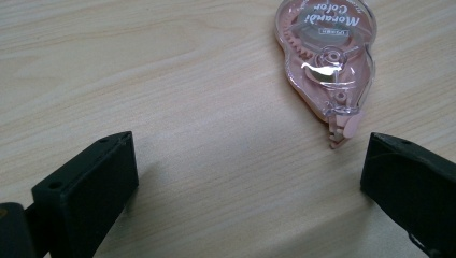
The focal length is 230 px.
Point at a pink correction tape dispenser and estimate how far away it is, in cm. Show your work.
Pixel: (325, 28)
Endpoints: (286, 74), (373, 74)
Span in pixels = 373 - 286 = 87 px
Actual span ≈ 4.2 cm
Distance = focal length · actual span / span in pixels = 230 · 4.2 / 87 = 11.1 cm
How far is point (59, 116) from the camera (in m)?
0.11
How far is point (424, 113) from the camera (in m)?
0.11
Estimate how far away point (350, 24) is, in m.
0.12
